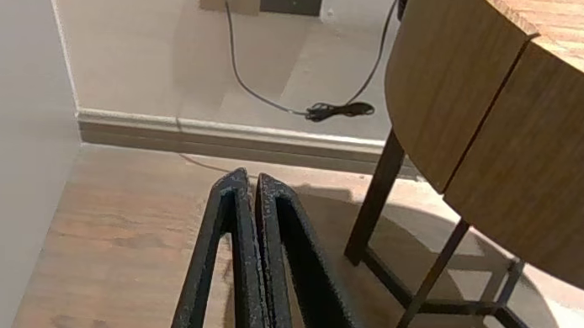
the depth at point (152, 312), in centimetres? Leave out the unit.
79.0
Is it more than 90 cm from the camera to point (520, 7)? (yes/no)
No.
Tell me whether point (358, 243) is closer to the camera than point (410, 180). (yes/no)
Yes.
What's the camera depth reading for point (295, 29), in centimetres? Leave out the unit.
83.6
For this image, is the camera closer to point (106, 118) or not, when compared with point (110, 304)? (yes/no)
No.
